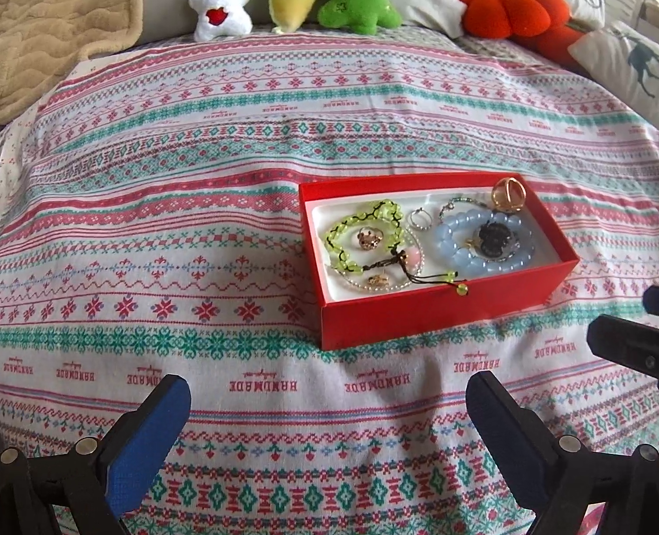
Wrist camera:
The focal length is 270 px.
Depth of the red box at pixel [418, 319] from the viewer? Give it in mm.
185 mm
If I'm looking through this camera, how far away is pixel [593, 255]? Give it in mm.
239 mm
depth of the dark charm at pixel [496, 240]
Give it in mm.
203 mm
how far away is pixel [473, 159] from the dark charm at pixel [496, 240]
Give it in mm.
133 mm
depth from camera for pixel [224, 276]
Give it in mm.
212 mm
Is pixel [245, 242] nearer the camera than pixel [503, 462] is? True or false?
false
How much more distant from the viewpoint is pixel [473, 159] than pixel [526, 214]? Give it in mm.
77 mm
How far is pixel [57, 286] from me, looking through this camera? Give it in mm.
196 mm
